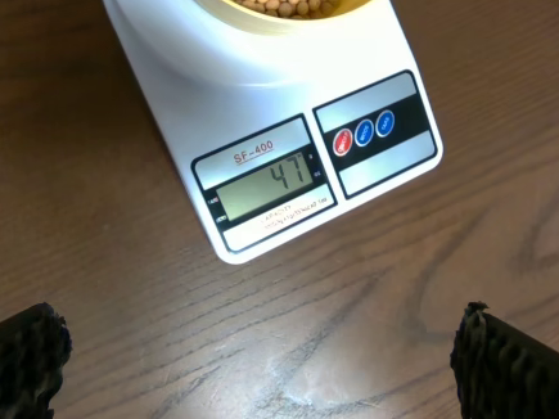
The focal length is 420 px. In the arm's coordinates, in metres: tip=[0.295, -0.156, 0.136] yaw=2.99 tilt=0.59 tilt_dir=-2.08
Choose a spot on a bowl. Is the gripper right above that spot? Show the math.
Bowl: pixel (255, 25)
Spot straight below the gripper: (206, 270)
Offset right in the image ≈ 0.013 m
Offset up in the image ≈ 0.110 m
Image right, in the arm's axes = (cos(yaw), sin(yaw)) = (cos(2.99), sin(2.99)) = (-0.989, 0.151)
Image up, in the arm's axes = (-sin(yaw), cos(yaw)) = (-0.151, -0.989)
Move = offset right × image right + offset up × image up = 0.013 × (-0.989, 0.151) + 0.110 × (-0.151, -0.989) = (-0.029, -0.107) m
New position = tip + move = (0.295, -0.156) + (-0.029, -0.107) = (0.266, -0.263) m
Distance to move = √((-0.029)² + (-0.107)²) = 0.111 m
Lined up (within 0.02 m)? 0.111 ≥ 0.02, so no
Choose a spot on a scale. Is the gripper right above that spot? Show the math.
Scale: pixel (294, 116)
Spot straight below the gripper: (206, 270)
Offset right in the image ≈ 0.045 m
Offset up in the image ≈ 0.085 m
Image right, in the arm's axes = (cos(yaw), sin(yaw)) = (cos(2.99), sin(2.99)) = (-0.989, 0.151)
Image up, in the arm's axes = (-sin(yaw), cos(yaw)) = (-0.151, -0.989)
Move = offset right × image right + offset up × image up = 0.045 × (-0.989, 0.151) + 0.085 × (-0.151, -0.989) = (-0.057, -0.077) m
New position = tip + move = (0.295, -0.156) + (-0.057, -0.077) = (0.238, -0.233) m
Distance to move = √((-0.057)² + (-0.077)²) = 0.096 m
Lined up (within 0.02 m)? 0.096 ≥ 0.02, so no
